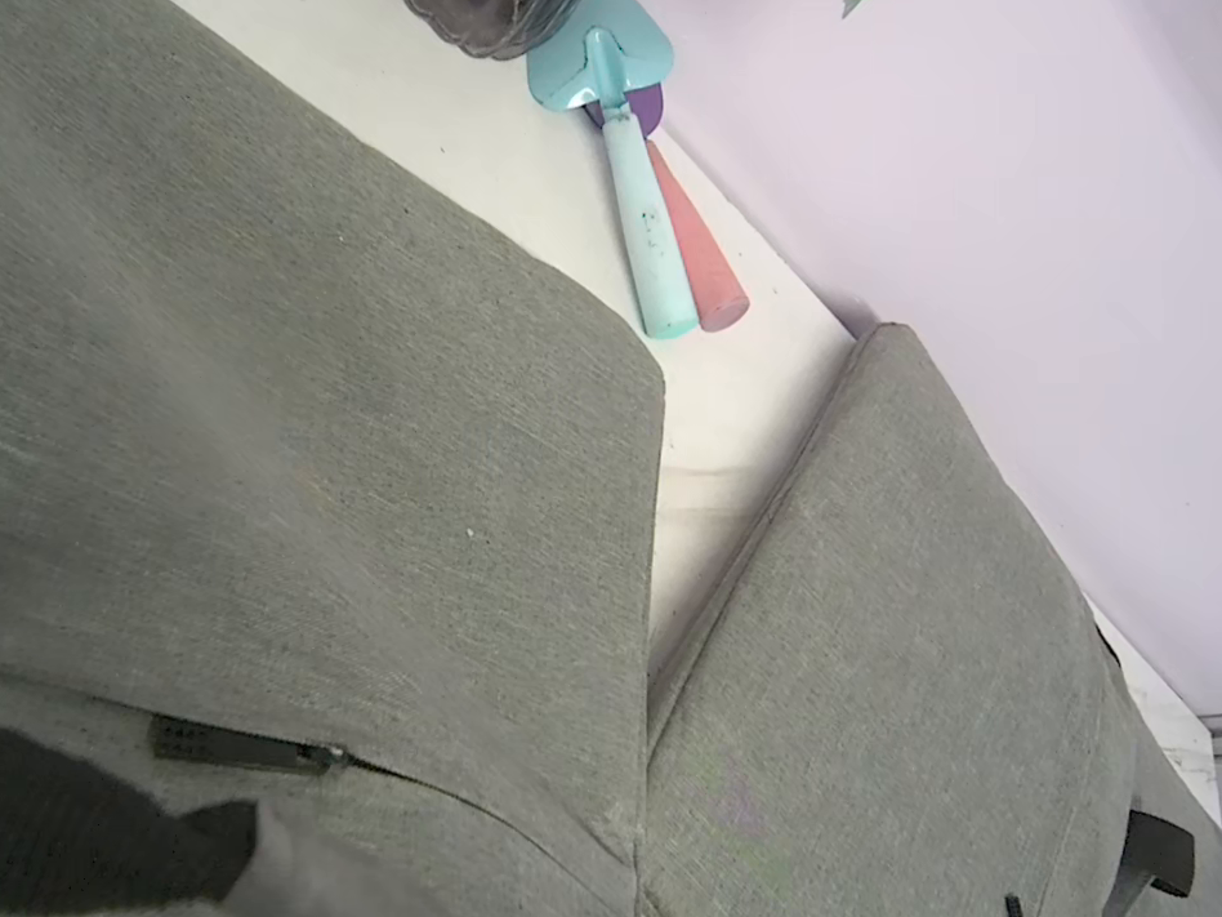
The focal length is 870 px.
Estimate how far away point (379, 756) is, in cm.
23.5
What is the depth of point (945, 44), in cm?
46.5
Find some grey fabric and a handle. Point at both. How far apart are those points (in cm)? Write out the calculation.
Grey fabric: pixel (892, 708), depth ≈ 39.1 cm
Handle: pixel (669, 316), depth ≈ 42.7 cm
Offset across the image ≈ 19.6 cm
Depth offset = 42.7 - 39.1 = 3.6 cm
Total distance = sqrt(offset across the image^2 + depth offset^2) = sqrt(19.6^2 + 3.6^2) = 19.9 cm
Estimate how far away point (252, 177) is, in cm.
27.3
